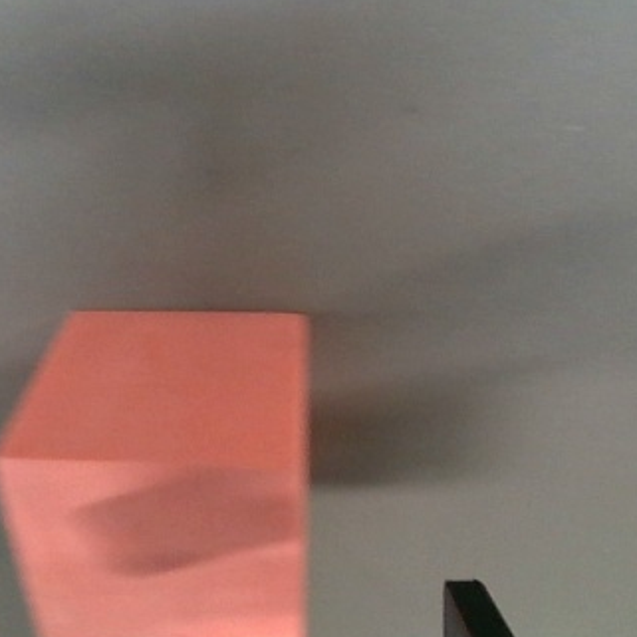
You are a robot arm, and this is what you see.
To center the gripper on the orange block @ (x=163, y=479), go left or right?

left

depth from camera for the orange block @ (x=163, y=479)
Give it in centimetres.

15.6 cm

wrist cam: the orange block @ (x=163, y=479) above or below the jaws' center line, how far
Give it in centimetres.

up 2.7 cm

